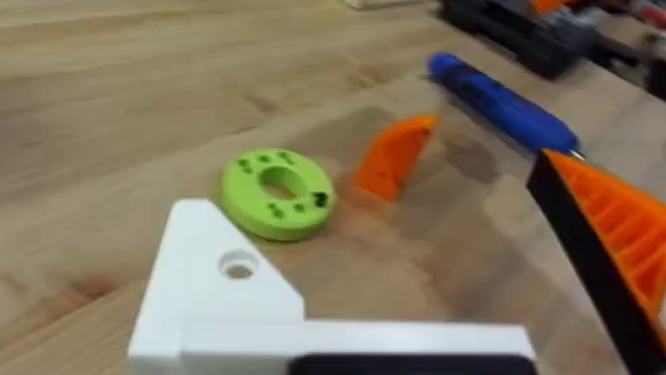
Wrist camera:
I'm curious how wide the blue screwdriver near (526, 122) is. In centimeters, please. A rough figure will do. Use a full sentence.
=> The breadth of the blue screwdriver near (526, 122) is about 4 cm.
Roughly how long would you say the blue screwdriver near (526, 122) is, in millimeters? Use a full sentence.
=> The span of the blue screwdriver near (526, 122) along its longest direction is 211 mm.
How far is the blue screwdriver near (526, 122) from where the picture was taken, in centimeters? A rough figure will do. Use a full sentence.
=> From where the picture was taken, the blue screwdriver near (526, 122) is about 56 cm away.
